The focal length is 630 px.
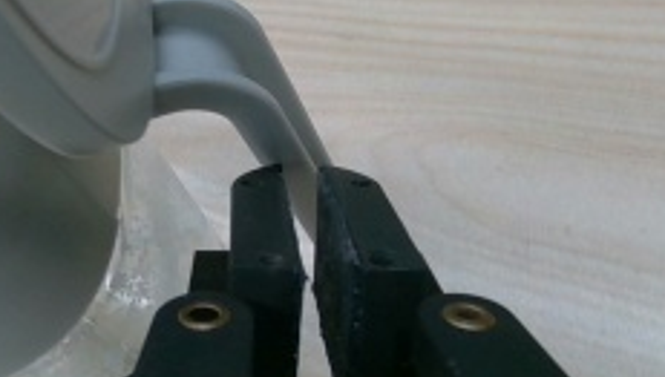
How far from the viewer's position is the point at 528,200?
170 millimetres

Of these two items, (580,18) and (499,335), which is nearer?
(499,335)

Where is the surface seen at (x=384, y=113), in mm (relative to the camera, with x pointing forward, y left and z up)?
(195, -15, 23)

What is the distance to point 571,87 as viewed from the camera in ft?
0.611

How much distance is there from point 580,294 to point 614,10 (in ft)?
0.307

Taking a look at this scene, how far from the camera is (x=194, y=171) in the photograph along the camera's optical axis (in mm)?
197

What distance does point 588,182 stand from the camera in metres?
0.169

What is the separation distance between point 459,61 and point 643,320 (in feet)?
0.296

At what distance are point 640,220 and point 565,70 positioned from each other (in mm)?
51

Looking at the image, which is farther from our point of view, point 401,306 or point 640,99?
point 640,99

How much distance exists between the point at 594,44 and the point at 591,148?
1.48 inches

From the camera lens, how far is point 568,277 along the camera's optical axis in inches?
6.18

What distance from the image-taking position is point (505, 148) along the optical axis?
179 millimetres

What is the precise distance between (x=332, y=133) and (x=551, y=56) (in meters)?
0.068

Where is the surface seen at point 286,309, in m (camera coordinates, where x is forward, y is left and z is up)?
(0.076, 0.006, -0.015)

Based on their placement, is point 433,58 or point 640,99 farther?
point 433,58

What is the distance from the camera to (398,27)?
0.213 metres

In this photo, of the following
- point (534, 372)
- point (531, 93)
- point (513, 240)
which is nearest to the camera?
point (534, 372)

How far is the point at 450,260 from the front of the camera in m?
0.165

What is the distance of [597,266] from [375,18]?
0.357 ft

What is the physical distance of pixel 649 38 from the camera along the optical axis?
0.190 metres

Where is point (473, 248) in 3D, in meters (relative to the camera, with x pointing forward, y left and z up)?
(0.165, -0.035, -0.015)

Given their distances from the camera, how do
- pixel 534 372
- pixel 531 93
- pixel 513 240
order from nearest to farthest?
pixel 534 372
pixel 513 240
pixel 531 93
